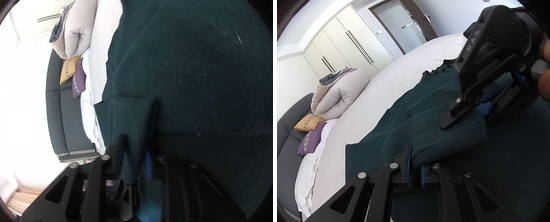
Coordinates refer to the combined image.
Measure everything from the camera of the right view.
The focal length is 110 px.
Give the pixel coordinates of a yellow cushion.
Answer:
(309, 123)

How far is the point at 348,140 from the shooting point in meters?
0.311

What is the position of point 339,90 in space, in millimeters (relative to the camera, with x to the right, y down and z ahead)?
(-657, -248, 737)

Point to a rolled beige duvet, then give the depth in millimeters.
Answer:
[340, 95], 783 millimeters

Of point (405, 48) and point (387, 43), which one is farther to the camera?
point (405, 48)

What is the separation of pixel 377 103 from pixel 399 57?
2.328 meters

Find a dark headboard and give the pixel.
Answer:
[289,136]

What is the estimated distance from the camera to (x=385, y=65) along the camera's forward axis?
2127mm

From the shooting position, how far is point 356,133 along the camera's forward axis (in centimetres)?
30.9

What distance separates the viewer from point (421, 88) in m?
0.250

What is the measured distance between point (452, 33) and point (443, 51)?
161.6 cm

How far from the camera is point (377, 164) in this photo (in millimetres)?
139

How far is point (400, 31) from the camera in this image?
8.176 ft

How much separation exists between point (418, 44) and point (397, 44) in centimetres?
122.4

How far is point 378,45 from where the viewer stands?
183.2cm

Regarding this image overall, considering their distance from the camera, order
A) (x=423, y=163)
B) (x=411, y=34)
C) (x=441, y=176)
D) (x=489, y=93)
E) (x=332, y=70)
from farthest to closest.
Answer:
(x=411, y=34), (x=332, y=70), (x=489, y=93), (x=423, y=163), (x=441, y=176)

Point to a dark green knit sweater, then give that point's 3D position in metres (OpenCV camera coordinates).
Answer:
(430, 95), at (0.031, -0.041, 0.186)

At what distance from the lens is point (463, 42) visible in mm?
376

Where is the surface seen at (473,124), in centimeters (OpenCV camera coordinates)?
(5.8, 0.6, 9.0)

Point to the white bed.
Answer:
[383, 89]

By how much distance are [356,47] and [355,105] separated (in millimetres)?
2040

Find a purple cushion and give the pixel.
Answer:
(311, 138)

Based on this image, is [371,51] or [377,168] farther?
[371,51]
